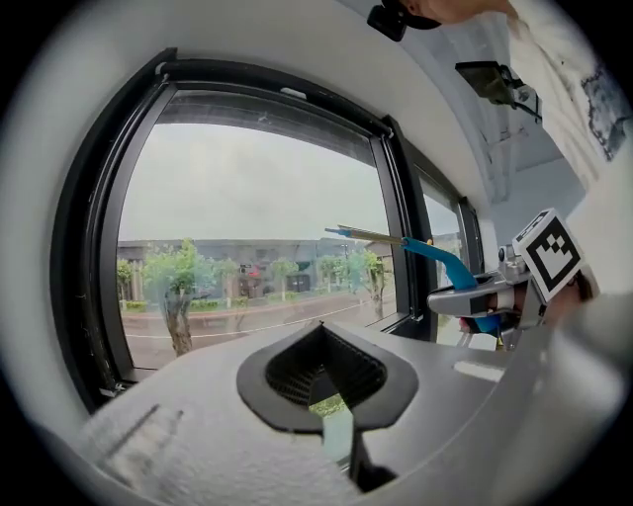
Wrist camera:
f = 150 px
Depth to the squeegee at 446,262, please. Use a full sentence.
Relative to the camera, the squeegee at 446,262 sits at a depth of 173 mm.

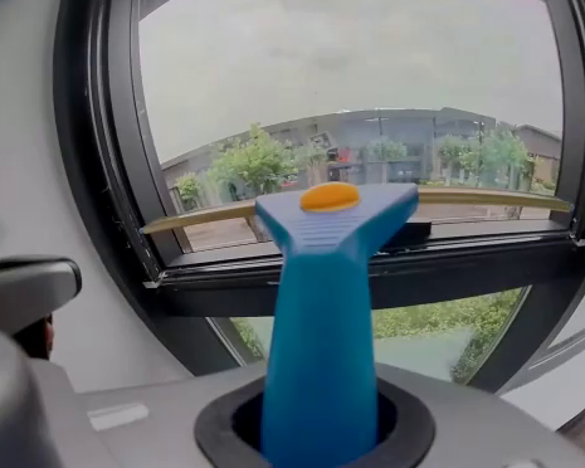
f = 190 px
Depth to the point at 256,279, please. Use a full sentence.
Relative to the camera, the point at 256,279 sits at a depth of 279 mm.

